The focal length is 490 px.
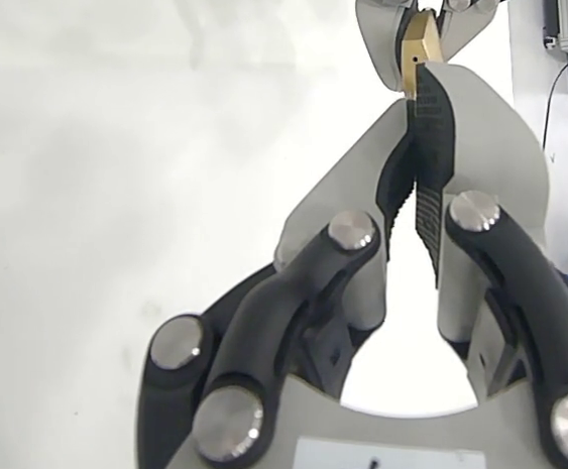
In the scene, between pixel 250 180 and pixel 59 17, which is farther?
pixel 250 180

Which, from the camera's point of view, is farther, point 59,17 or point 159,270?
point 159,270

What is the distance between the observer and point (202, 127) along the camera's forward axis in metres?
0.219

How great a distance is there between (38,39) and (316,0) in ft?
0.477

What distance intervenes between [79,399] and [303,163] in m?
0.138

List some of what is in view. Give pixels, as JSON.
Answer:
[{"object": "lock", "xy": [416, 54]}]

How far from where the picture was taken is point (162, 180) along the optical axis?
0.211m

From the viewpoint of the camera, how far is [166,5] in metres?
0.199

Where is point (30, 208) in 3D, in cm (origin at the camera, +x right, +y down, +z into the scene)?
(-8.3, -0.9, 18.1)

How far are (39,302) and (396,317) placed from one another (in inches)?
8.83

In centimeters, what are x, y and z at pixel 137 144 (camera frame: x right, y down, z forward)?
(-5.7, -3.5, 20.2)

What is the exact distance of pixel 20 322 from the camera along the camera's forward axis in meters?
0.185

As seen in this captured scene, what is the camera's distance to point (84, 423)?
0.673ft

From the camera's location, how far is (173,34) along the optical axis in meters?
0.203

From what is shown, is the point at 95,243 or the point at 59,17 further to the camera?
the point at 95,243

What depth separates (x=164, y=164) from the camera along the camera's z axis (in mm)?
211

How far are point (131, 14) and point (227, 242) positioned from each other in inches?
4.21

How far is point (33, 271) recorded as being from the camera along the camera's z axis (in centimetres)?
18.6
